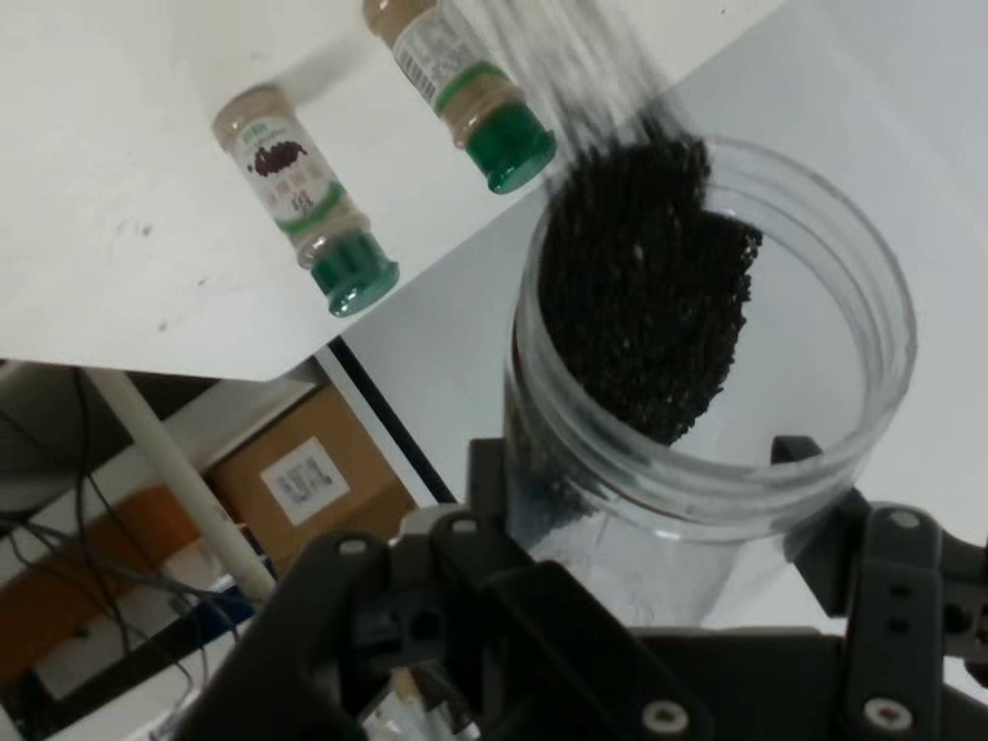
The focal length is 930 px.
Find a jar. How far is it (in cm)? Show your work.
Location: (258, 130)
Opposite edges: (238, 96), (373, 301)
Size in the image = sqrt((373 - 238)**2 + (301 - 96)**2) = 245 px
Real size ~ 10.7 cm
Distance = focal length * real size / size in the image = 930 * 10.7 / 245 = 40.6 cm
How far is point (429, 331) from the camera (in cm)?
116.2
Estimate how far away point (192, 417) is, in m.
1.241
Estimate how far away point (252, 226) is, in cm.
54.1
